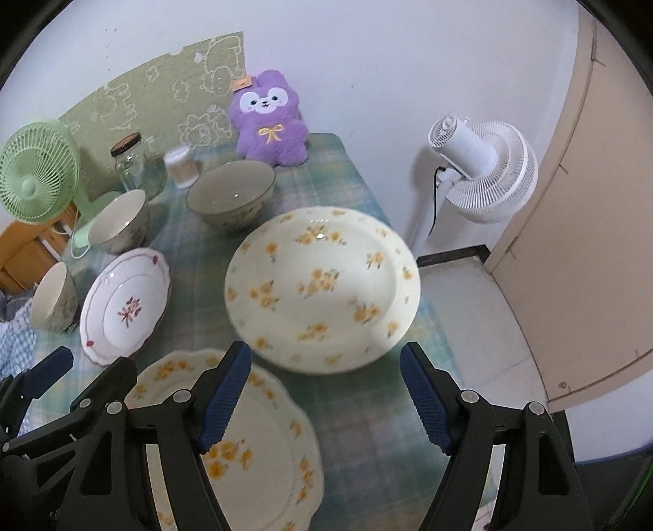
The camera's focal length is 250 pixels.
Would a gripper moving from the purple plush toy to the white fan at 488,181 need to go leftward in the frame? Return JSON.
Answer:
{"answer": "no"}
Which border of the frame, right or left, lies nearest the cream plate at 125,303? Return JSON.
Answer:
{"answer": "left"}
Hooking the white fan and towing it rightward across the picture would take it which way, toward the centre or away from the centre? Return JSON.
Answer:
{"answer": "away from the centre"}
